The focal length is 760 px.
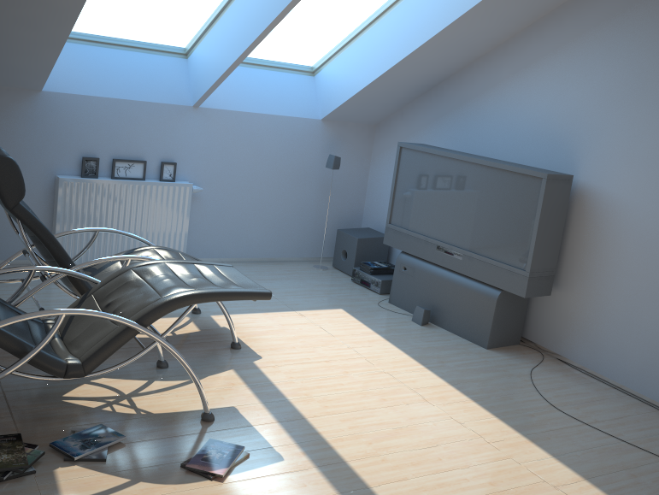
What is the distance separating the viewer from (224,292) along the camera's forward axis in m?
4.11

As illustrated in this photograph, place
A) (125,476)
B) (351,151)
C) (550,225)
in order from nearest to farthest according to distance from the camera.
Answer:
(125,476)
(550,225)
(351,151)

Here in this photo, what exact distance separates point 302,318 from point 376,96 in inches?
96.0

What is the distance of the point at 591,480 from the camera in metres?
4.07

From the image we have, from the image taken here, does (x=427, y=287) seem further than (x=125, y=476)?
Yes

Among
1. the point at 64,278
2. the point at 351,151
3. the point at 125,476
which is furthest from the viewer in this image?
the point at 351,151

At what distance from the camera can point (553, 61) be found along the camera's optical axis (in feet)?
19.6

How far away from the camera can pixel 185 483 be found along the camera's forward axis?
3.54m

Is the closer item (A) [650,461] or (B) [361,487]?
(B) [361,487]

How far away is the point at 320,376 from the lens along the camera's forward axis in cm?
500

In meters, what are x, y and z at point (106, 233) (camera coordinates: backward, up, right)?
(-6.77, 0.12, -1.99)

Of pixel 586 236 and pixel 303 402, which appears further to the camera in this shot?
pixel 586 236

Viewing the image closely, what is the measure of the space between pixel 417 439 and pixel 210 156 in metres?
3.87

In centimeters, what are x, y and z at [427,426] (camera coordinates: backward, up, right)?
(-447, -105, 58)

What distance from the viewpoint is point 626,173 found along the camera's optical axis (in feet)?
17.8

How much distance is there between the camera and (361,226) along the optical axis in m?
8.32

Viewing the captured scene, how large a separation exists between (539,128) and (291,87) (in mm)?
2680

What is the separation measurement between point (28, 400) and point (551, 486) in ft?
9.21

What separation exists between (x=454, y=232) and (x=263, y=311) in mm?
1706

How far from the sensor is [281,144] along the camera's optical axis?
7570 mm

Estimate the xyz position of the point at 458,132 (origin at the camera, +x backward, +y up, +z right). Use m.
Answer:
(-6.96, 1.07, 1.19)

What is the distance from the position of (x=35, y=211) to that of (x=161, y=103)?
1.45 meters

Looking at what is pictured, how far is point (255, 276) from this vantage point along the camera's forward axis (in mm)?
7199
